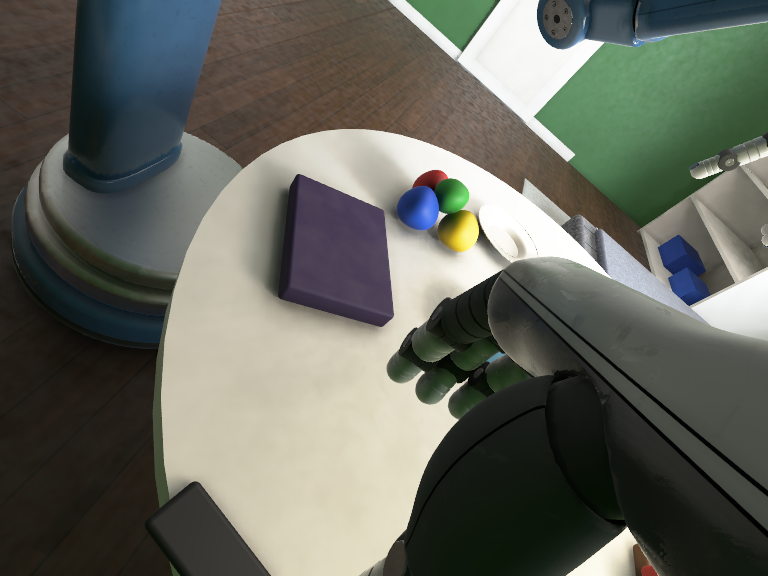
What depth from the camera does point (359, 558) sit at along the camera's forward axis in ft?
1.369

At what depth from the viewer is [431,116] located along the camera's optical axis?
307.3 centimetres

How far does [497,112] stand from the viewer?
4032mm

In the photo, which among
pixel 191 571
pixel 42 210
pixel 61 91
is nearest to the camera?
pixel 191 571

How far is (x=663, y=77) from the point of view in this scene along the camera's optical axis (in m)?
3.769

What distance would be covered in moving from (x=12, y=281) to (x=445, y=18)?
13.891 feet

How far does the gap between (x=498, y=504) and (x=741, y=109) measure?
16.628 feet

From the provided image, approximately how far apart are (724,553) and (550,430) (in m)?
0.036

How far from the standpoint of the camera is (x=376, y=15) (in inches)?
143.63

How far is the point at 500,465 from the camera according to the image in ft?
0.315

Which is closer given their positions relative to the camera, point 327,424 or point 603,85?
point 327,424

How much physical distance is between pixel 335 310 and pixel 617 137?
15.014 ft

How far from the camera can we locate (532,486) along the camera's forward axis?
0.300 ft

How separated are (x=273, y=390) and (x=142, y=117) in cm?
72.5

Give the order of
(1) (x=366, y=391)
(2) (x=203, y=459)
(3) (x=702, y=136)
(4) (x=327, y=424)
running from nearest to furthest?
1. (2) (x=203, y=459)
2. (4) (x=327, y=424)
3. (1) (x=366, y=391)
4. (3) (x=702, y=136)

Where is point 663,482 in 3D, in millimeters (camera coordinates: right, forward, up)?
(47, 71, -33)

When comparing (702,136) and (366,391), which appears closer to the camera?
(366,391)

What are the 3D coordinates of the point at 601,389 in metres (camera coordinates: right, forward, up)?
(0.047, 0.091, -0.022)

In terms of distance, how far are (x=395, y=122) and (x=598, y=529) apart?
2.827 m

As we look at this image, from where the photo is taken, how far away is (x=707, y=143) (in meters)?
3.954

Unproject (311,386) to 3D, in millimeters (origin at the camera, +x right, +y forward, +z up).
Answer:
(-85, 493, -115)

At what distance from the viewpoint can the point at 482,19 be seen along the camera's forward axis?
394.9cm
